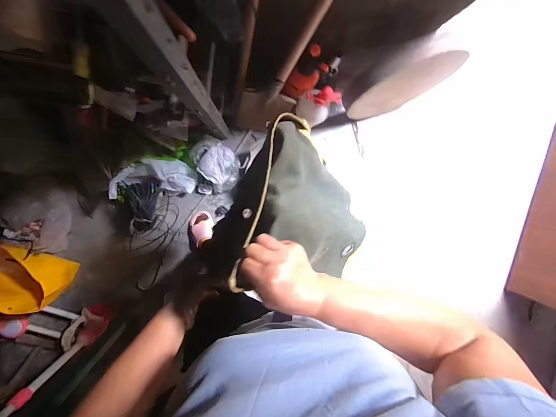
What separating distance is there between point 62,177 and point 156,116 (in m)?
0.613

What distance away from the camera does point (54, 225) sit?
110.2 centimetres

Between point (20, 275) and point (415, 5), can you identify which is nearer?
point (415, 5)

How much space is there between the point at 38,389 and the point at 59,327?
1.408 feet

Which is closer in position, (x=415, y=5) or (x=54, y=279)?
(x=415, y=5)

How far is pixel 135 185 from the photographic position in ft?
3.540

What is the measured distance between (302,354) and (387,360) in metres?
0.093

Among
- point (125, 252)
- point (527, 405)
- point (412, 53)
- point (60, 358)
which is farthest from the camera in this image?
point (125, 252)

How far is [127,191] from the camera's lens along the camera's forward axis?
1104mm

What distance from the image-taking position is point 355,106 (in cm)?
101.4

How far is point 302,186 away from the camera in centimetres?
44.0

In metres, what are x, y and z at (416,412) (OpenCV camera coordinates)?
(0.112, 0.165, 0.216)

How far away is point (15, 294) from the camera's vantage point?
42.27 inches

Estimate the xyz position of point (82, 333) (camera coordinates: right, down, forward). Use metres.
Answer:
(-0.824, 0.529, 1.127)

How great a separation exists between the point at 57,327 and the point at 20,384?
0.224 meters

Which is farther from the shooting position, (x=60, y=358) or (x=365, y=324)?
(x=60, y=358)

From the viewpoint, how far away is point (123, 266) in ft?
4.206

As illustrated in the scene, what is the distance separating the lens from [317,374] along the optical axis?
0.248 m

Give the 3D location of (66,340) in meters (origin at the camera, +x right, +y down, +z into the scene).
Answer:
(-0.886, 0.552, 1.119)

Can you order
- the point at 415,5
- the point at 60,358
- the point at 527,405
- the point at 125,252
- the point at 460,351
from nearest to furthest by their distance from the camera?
1. the point at 527,405
2. the point at 460,351
3. the point at 415,5
4. the point at 60,358
5. the point at 125,252

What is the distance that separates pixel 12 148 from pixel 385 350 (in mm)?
1380

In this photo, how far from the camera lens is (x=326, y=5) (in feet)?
1.689

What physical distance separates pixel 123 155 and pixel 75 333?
80.7 centimetres
